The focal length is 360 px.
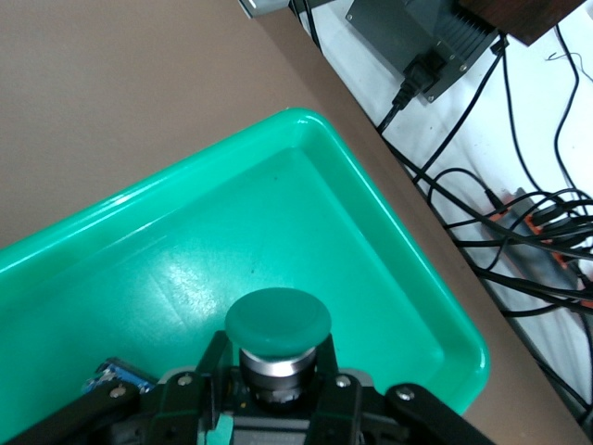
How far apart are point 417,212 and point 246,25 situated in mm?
220

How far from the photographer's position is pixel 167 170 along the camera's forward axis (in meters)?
0.233

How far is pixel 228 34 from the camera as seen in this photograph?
11.91 inches

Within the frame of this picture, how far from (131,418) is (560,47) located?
0.587 meters

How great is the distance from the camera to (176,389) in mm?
112

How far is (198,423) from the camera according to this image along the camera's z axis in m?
0.095

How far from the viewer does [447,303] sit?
0.263 metres

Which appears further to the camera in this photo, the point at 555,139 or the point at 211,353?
the point at 555,139

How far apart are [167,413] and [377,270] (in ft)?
0.695

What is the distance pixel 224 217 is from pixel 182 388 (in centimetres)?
15.9

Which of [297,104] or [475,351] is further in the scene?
[297,104]

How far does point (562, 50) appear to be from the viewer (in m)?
0.452

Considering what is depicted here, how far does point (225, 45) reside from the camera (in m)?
0.299

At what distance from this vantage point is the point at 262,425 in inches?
4.49

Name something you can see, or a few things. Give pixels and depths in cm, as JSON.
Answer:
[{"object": "green button", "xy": [278, 324], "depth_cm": 12.4}]

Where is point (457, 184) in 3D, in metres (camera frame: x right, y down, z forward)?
(0.150, -0.038, 0.338)

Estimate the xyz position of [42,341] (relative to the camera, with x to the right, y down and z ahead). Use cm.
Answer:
(-15.0, 6.9, 20.7)

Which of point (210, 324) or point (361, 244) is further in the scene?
point (361, 244)
